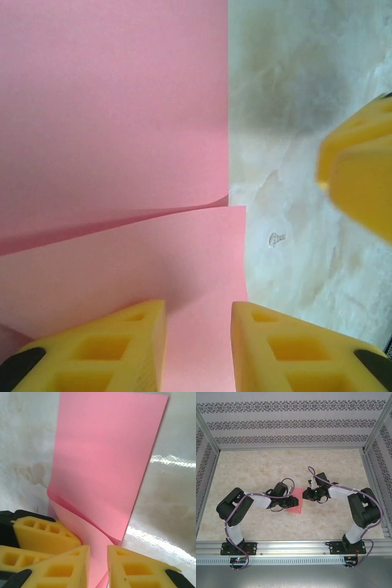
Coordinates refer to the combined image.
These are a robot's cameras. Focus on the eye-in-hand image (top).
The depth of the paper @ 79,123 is 74 mm.
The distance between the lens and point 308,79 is 147 mm.
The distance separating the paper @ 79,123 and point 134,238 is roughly 34 mm.
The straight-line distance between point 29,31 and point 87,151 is 26 mm.
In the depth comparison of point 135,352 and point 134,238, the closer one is point 135,352.
